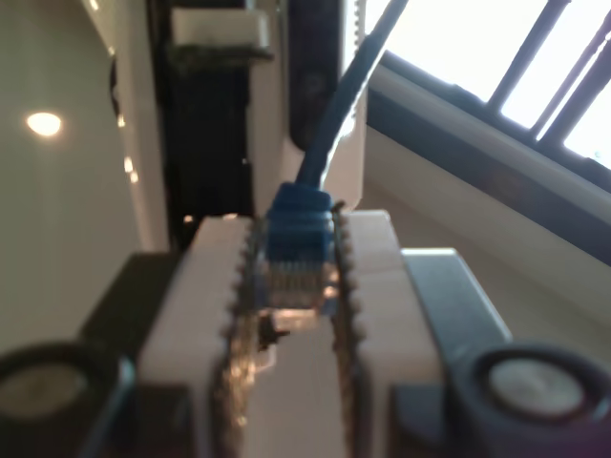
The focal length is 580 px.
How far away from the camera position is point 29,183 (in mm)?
2309

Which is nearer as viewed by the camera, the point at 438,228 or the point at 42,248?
the point at 42,248

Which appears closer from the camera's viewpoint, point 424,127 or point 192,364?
point 192,364

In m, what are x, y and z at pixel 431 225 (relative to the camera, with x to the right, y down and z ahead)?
(0.612, -0.034, 2.785)

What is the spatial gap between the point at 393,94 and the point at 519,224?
2.728 feet

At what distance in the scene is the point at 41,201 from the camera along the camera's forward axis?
2328 millimetres

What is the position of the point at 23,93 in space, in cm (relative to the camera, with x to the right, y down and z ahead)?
(-113.9, -56.5, 238.8)

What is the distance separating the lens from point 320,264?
4.28 inches

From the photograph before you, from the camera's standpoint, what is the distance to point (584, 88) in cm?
237.5

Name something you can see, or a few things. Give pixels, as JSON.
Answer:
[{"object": "cable", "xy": [336, 106]}]

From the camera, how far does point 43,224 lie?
91.09 inches

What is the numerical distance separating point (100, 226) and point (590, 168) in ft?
6.997

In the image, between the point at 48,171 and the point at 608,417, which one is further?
the point at 48,171

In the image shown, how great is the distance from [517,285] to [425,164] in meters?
0.733

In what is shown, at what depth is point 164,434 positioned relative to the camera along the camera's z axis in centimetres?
6.5

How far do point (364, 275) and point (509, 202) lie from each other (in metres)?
2.702

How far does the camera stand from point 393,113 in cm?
254.9

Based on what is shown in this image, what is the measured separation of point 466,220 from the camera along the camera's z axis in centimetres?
273.3
